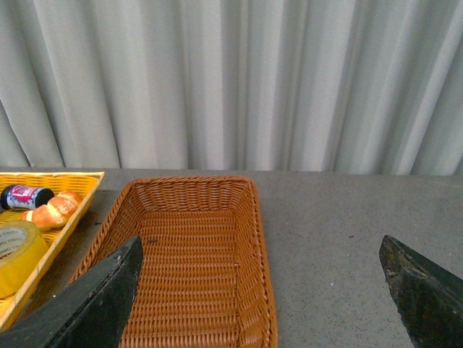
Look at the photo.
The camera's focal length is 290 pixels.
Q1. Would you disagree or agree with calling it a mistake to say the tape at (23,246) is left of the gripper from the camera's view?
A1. disagree

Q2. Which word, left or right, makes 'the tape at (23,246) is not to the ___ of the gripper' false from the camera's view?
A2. left

